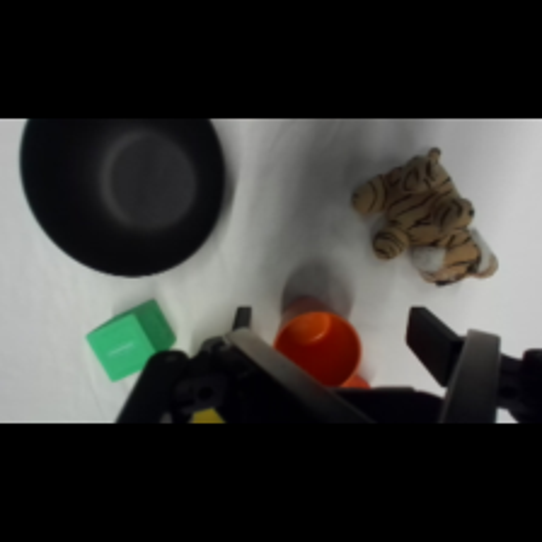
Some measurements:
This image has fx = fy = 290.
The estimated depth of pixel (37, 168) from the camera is 25.5 centimetres.
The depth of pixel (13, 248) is 32.1 centimetres.
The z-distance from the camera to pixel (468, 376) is 8.3 centimetres.
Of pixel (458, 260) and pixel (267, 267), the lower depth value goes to pixel (458, 260).
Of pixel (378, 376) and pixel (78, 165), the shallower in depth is pixel (78, 165).
